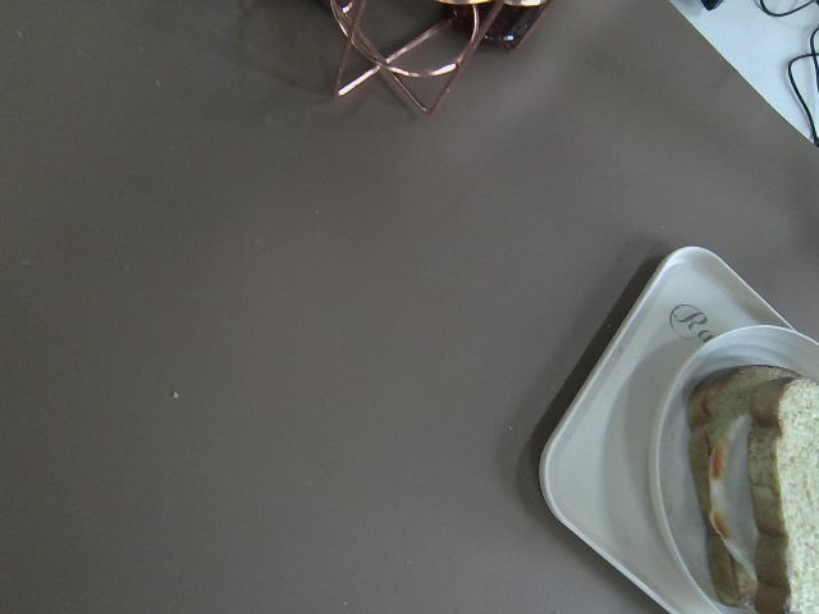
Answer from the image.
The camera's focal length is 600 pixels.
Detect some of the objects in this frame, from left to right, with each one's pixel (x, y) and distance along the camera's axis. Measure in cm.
white tray: [594, 466], 37.4 cm
white bowl: [682, 527], 36.8 cm
sandwich: [754, 447], 35.0 cm

